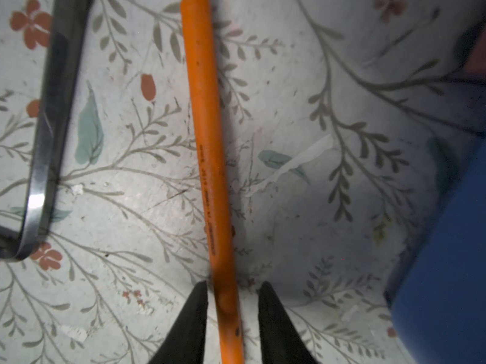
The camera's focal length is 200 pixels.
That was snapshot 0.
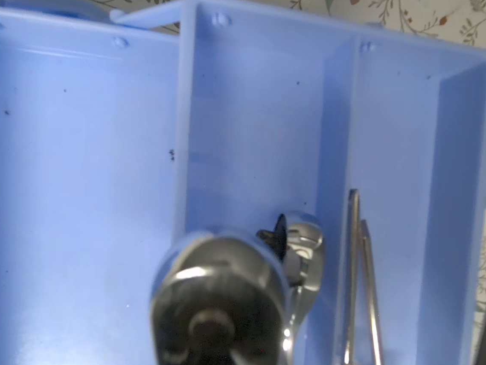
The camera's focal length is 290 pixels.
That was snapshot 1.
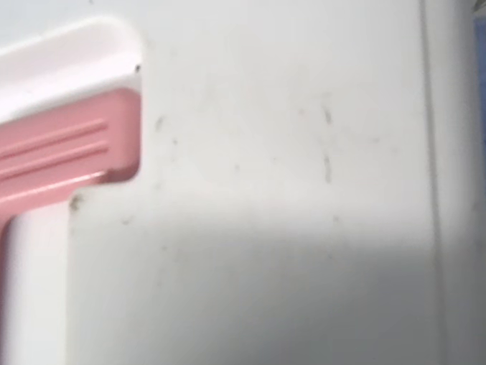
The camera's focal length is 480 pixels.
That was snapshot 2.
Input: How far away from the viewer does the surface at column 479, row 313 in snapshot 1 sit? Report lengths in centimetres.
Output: Roughly 29.2 centimetres
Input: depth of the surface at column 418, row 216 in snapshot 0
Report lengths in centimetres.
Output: Roughly 9.2 centimetres
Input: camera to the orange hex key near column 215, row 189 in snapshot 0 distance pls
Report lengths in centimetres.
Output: Roughly 7.9 centimetres
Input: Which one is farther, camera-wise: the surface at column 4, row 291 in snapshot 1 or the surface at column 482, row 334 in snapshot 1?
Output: The surface at column 482, row 334 in snapshot 1
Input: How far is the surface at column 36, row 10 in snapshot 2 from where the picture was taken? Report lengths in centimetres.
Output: Roughly 10.4 centimetres
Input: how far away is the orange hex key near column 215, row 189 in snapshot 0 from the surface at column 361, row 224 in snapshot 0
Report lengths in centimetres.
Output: Roughly 6.7 centimetres
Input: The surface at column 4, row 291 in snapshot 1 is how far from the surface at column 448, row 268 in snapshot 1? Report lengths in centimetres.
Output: Roughly 19.9 centimetres
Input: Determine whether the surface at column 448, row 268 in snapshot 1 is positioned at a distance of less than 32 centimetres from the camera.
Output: Yes
